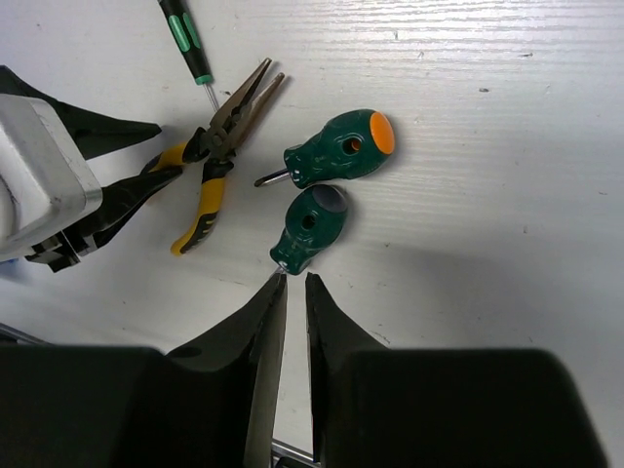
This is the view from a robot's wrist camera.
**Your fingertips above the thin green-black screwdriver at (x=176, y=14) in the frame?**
no

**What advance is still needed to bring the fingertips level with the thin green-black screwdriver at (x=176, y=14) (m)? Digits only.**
0.17

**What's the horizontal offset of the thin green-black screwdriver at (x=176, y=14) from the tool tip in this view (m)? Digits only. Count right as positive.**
-0.08

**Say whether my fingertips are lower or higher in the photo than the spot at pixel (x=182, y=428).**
higher

